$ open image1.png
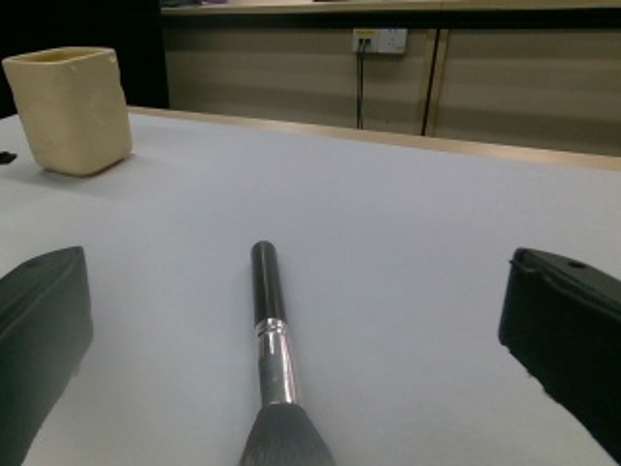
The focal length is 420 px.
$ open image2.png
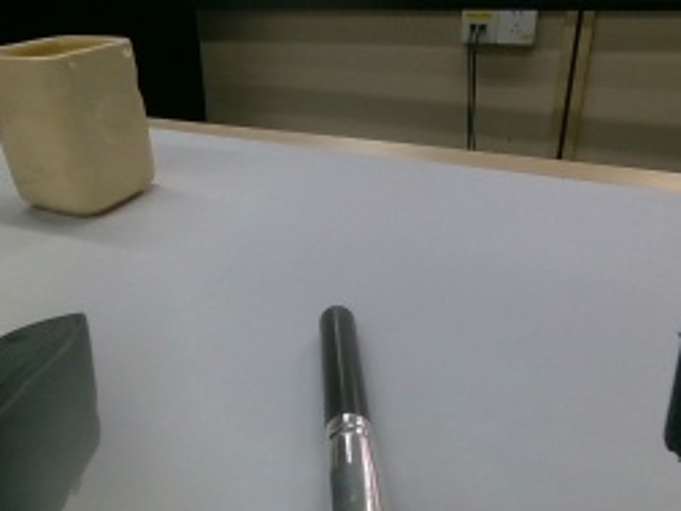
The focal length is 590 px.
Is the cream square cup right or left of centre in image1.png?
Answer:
Left
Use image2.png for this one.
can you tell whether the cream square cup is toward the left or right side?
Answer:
Left
